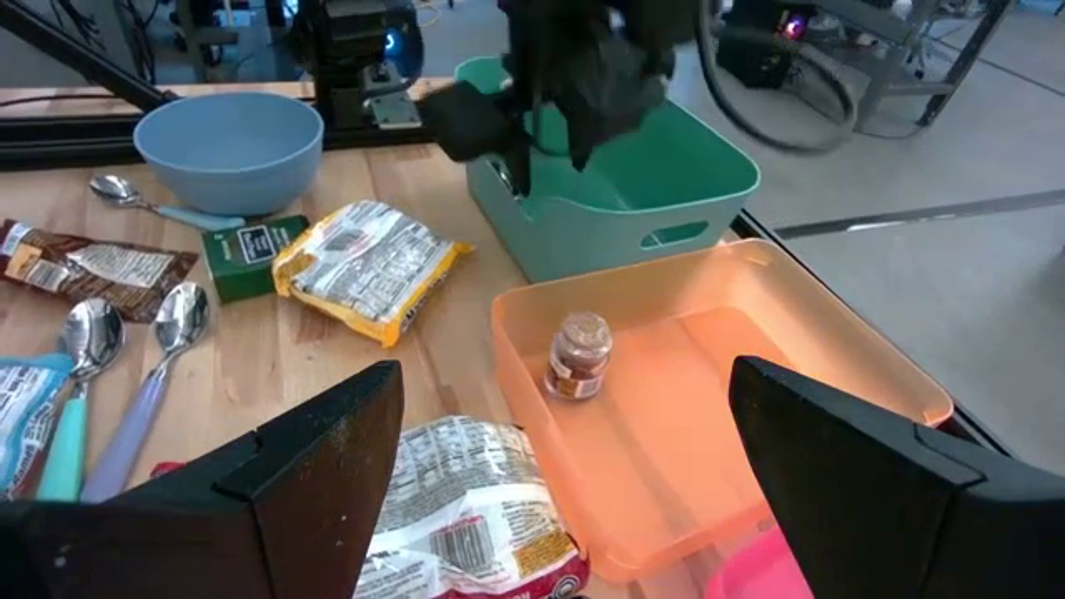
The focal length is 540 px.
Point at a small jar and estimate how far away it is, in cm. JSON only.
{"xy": [583, 343], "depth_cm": 35.3}
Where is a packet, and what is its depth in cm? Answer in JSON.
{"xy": [363, 265], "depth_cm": 41.1}
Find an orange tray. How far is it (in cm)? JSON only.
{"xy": [653, 483], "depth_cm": 34.9}
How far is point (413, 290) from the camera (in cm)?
41.3
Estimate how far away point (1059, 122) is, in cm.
337.3
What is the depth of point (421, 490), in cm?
28.6
